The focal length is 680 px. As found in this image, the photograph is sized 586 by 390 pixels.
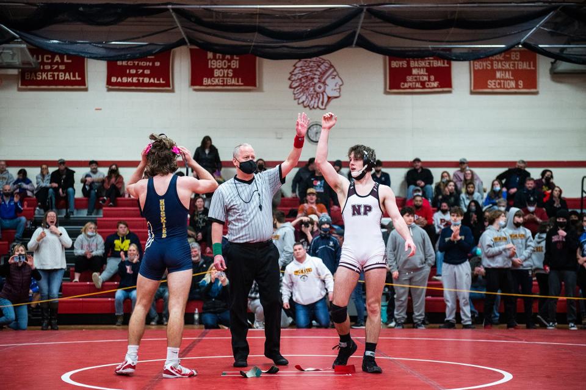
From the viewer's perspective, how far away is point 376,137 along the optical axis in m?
19.5

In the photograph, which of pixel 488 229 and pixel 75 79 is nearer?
pixel 488 229

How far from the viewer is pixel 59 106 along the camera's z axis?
19141mm

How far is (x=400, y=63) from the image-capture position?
767 inches

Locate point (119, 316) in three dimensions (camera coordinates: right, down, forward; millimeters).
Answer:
(-3177, 2222, 12383)

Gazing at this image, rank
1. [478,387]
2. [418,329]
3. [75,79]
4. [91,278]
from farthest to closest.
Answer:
[75,79] > [91,278] > [418,329] > [478,387]

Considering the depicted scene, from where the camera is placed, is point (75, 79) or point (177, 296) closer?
point (177, 296)

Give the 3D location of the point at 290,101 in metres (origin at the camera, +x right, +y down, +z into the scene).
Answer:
(-0.08, -2.70, 19.47)

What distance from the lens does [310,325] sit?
37.3 feet

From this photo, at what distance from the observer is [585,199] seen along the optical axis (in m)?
18.5

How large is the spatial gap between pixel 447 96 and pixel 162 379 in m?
15.6

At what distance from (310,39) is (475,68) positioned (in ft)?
24.3

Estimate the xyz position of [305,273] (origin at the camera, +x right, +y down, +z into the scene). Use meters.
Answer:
(0.21, 1.28, 11.12)

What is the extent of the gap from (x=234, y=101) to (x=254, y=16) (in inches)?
212

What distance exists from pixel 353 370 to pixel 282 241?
653 centimetres

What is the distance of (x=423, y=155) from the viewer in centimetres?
1953

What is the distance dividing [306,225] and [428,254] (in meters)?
2.41

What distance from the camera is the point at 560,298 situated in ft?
40.7

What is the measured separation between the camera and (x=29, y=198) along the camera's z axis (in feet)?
58.3

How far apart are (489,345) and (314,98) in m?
12.0

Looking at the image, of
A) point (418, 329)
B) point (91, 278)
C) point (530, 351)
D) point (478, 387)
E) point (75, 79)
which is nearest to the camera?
point (478, 387)

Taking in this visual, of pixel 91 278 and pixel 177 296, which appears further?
pixel 91 278

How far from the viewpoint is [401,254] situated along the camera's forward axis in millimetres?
11875
